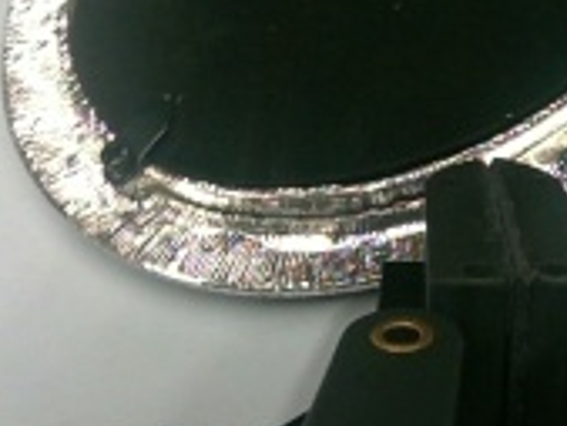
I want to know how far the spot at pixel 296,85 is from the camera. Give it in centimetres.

The spot at pixel 296,85 sits about 12.7 centimetres away.

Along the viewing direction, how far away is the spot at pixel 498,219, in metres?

Roughly 0.088 metres from the viewpoint.

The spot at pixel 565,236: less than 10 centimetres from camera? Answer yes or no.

yes

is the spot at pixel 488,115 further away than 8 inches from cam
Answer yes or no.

no

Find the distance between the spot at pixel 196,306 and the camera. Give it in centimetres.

Depth: 11.5 centimetres.

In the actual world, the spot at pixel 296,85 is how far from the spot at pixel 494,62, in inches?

Somewhere around 1.3 inches.

